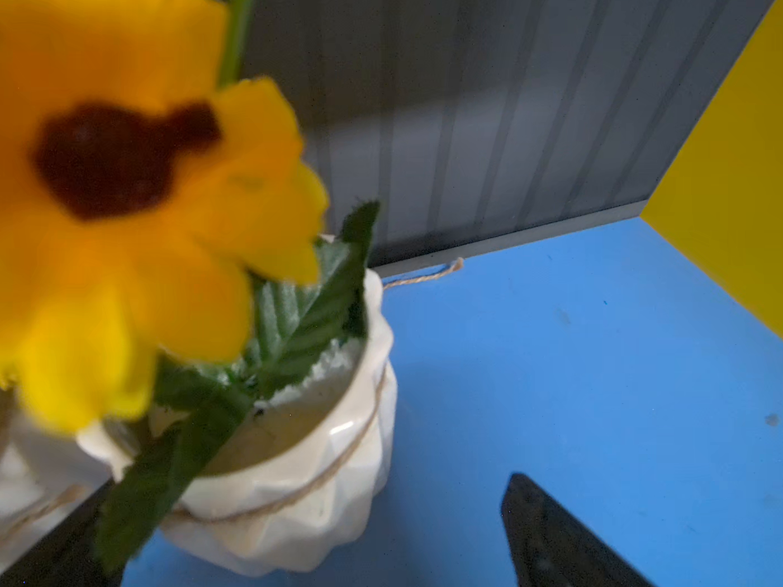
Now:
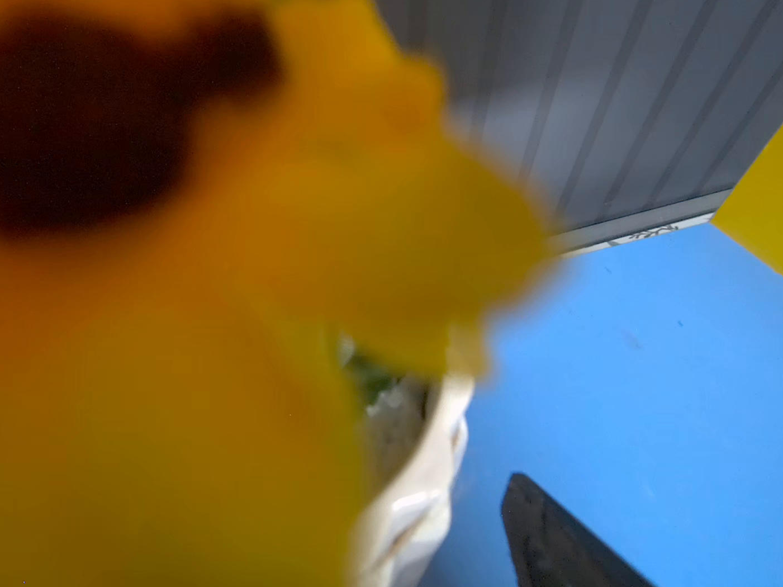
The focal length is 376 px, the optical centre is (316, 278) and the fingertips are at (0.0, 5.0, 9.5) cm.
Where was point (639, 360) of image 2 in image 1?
[570, 334]
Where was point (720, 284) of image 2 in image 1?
[644, 270]
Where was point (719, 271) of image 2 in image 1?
[645, 260]
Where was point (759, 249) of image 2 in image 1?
[680, 241]
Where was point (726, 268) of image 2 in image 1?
[651, 257]
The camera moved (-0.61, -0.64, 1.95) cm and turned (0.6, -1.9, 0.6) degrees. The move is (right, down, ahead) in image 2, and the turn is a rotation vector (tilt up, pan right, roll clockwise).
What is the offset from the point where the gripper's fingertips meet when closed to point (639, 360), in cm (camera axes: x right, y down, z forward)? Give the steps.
Same point in image 1: (570, 334)
Lens distortion: small
Without the rotation = (570, 334) rotated by (-0.6, 1.9, -0.6) degrees = (590, 337)
Disparity in x = 590 − 639 = -49 px
Pixels from centre = 590 − 316 = 274 px
Depth = (focal length × move right − pixels from centre × move ahead) / disparity = (376 × (-0.61) − 274 × 1.95) / (-49) = (-229.36 − 534.3) / (-49) = -763.66 / (-49) = 15.6 cm
Right of the camera ≈ 13.4 cm
Down from the camera ≈ 3.2 cm
From the fingertips = (right, down, depth) − fingertips = (13.4, 3.2, 15.6) − (0.0, 5.0, 9.5) = (13.4, -1.8, 6.1) cm
Would closing now pinch that exact spot? no
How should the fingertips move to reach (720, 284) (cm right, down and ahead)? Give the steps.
Same point in image 1: (644, 270)
Lens distortion: small
Without the rotation = (644, 270) rotated by (-0.6, 1.9, -0.6) degrees = (666, 270)
Disparity in x = 666 − 720 = -54 px
Pixels from centre = 666 − 316 = 350 px
Depth = (focal length × move right − pixels from centre × move ahead) / disparity = (376 × (-0.61) − 350 × 1.95) / (-54) = (-229.36 − 682.5) / (-54) = -911.86 / (-54) = 16.9 cm
Right of the camera = (x − centre x) × depth / focal length = (720 − 316) × 16.9 / 376 = 18.2 cm
Down from the camera = (y − centre y) × depth / focal length = (284 − 278) × 16.9 / 376 = 0.3 cm
From the fingertips = (right, down, depth) − fingertips = (18.2, 0.3, 16.9) − (0.0, 5.0, 9.5) = (18.2, -4.7, 7.4) cm
Would closing now pinch that exact spot? no
